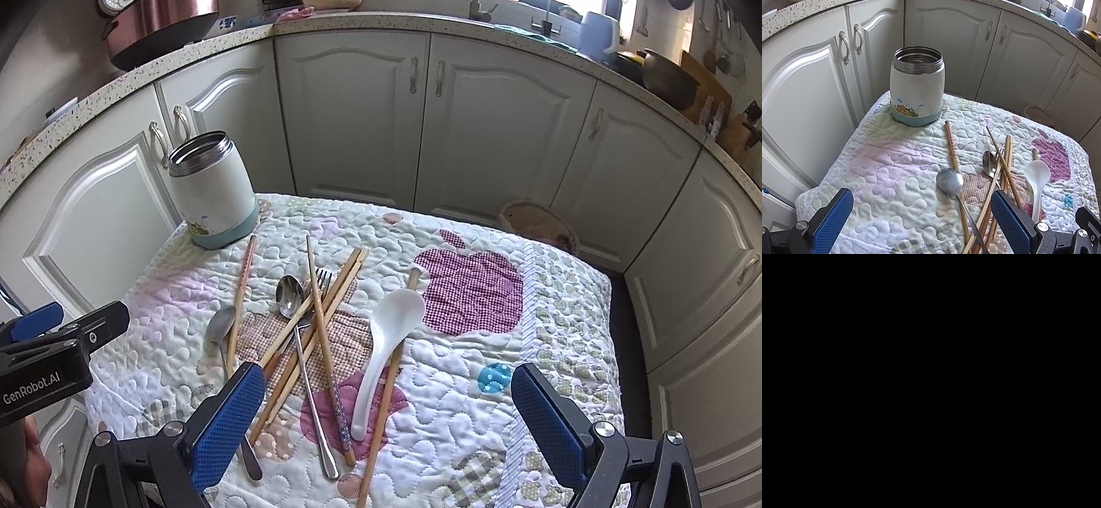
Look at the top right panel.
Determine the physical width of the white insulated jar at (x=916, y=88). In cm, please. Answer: Something like 9.5 cm.
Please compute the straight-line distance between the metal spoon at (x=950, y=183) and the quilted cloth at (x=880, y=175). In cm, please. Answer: Around 11.1 cm, point to point.
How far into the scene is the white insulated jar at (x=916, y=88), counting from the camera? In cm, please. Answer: Roughly 25.3 cm.
